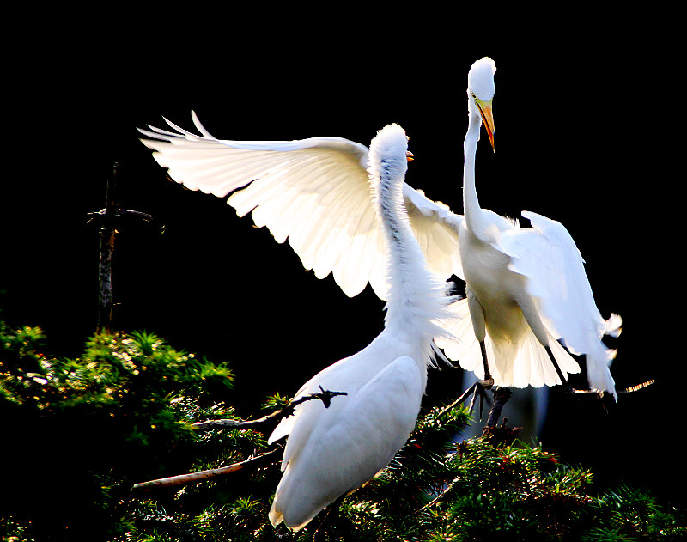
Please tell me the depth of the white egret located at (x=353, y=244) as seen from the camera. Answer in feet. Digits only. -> 6.5
